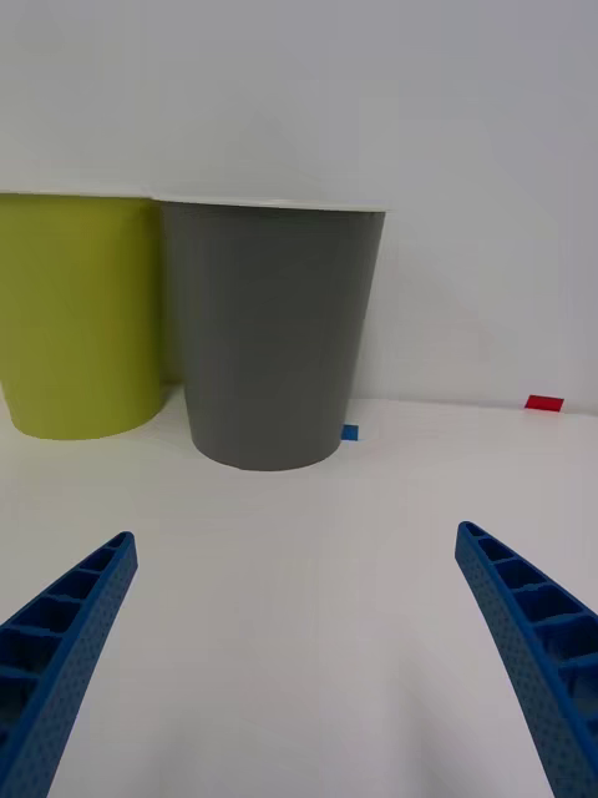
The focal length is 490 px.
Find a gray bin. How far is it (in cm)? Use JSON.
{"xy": [268, 331], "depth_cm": 38.9}
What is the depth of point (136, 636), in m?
0.276
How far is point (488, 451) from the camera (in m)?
0.513
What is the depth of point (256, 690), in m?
0.249
